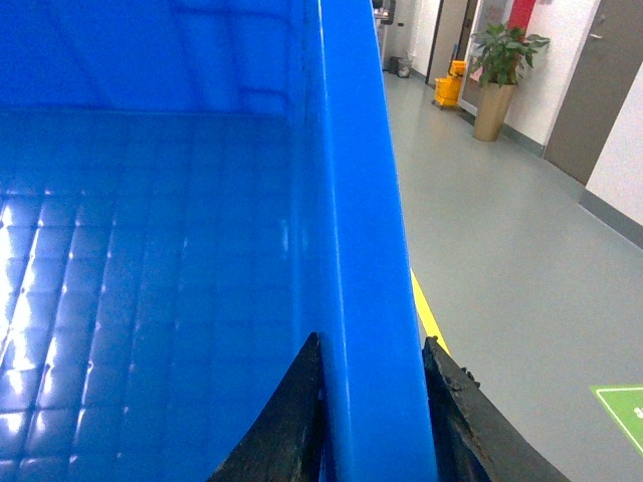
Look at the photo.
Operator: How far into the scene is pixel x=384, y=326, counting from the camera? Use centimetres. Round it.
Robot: 7 cm
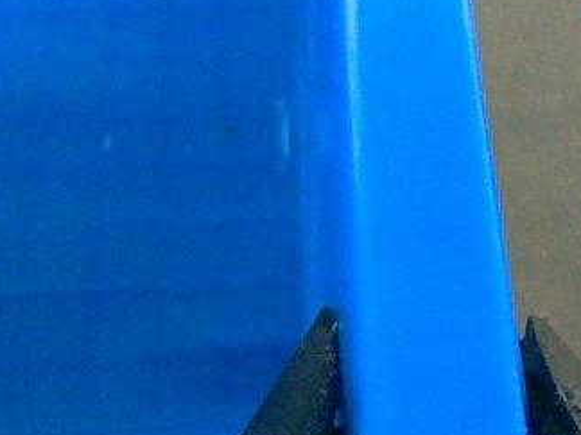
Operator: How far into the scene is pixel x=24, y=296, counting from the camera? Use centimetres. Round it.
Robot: 24 cm
